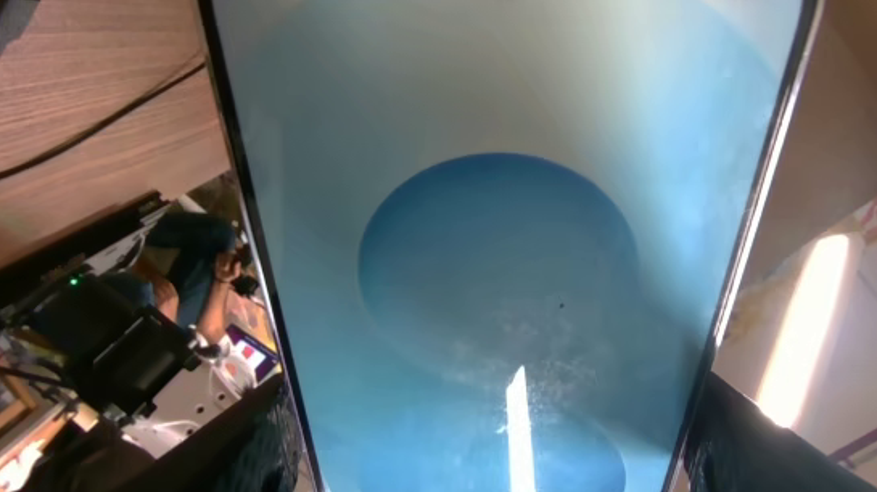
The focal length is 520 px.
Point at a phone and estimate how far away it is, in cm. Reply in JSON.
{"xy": [509, 90], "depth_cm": 6.8}
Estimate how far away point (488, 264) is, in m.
0.079
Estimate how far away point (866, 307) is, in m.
2.103
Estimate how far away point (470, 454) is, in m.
0.096
